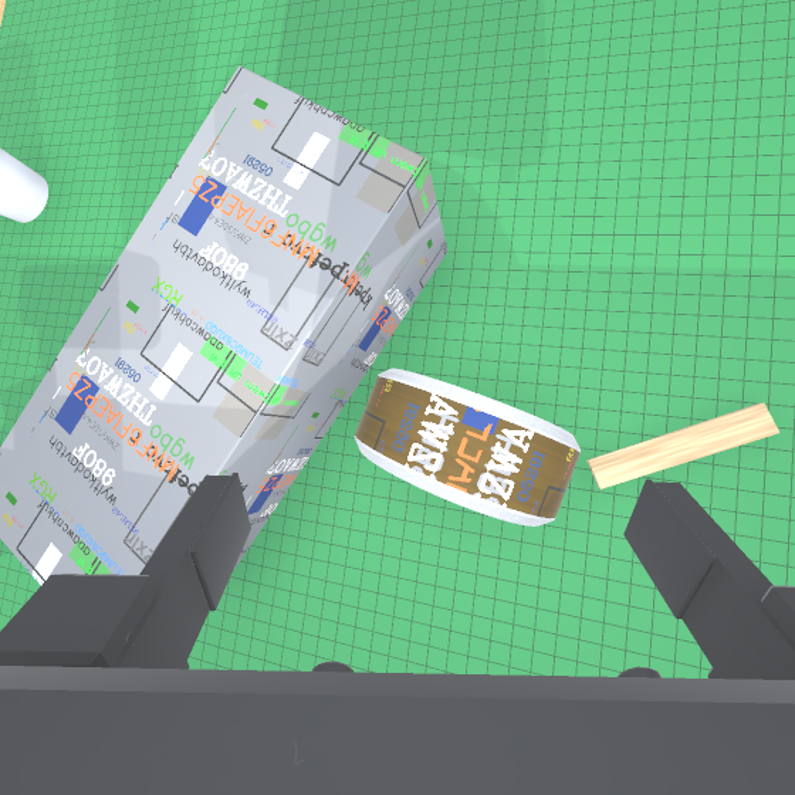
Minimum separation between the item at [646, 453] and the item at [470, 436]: 1.0 inches
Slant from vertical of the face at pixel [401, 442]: 67°
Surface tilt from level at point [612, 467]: 0°
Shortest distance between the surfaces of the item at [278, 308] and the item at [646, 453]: 4.7 inches
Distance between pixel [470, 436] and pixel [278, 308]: 3.5 inches
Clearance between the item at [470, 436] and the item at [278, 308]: 0.9 inches
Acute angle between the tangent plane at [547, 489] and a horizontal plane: 51°
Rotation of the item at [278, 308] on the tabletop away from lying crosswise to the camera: 55°
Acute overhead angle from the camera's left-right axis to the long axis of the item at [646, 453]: 20°
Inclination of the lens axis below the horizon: 75°
